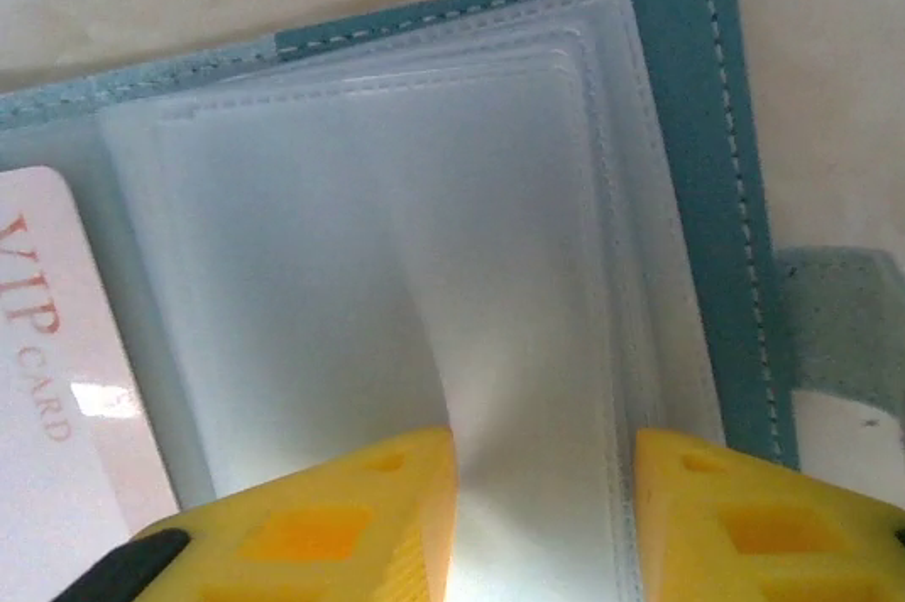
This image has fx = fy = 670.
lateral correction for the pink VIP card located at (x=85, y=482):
left
